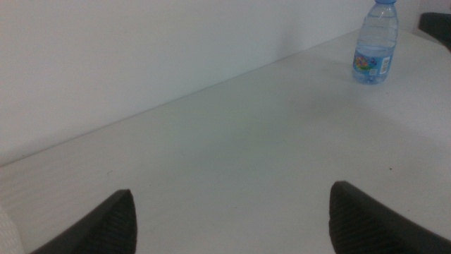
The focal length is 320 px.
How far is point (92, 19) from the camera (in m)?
0.477
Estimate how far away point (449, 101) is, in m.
0.539
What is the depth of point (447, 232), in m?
0.363
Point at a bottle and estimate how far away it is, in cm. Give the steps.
Position in the image: (378, 35)
Edges: (359, 36), (394, 45)
Size in pixels = √((394 - 359)² + (45 - 36)²) = 36 px
True size ≈ 6.1 cm
Distance = focal length × true size / size in pixels = 320 × 6.1 / 36 = 54.2 cm
